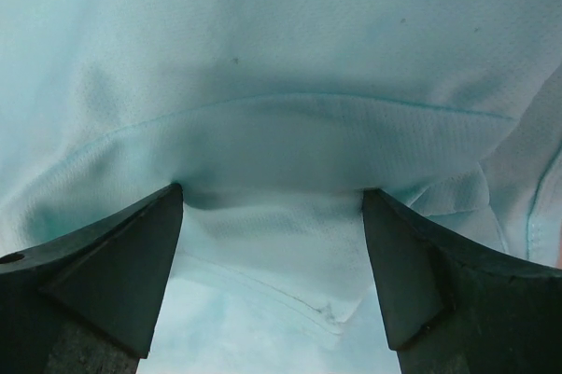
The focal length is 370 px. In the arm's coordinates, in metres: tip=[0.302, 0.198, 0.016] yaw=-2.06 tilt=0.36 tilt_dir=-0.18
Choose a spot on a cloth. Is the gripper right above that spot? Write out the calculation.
Cloth: pixel (281, 71)
Spot straight below the gripper: (272, 186)
Error right in the image ≈ 0.002 m
Error up in the image ≈ 0.047 m
Image right, in the arm's axes = (cos(yaw), sin(yaw)) = (cos(-2.06), sin(-2.06)) = (-0.470, -0.883)
Image up, in the arm's axes = (-sin(yaw), cos(yaw)) = (0.883, -0.470)
Move = error right × image right + error up × image up = 0.002 × (-0.470, -0.883) + 0.047 × (0.883, -0.470) = (0.041, -0.024) m
Target = tip + move = (0.302, 0.198) + (0.041, -0.024) = (0.343, 0.174) m
Length of the move = √(0.041² + (-0.024)²) = 0.048 m
Lined up (within 0.02 m)? 0.048 ≥ 0.02, so no
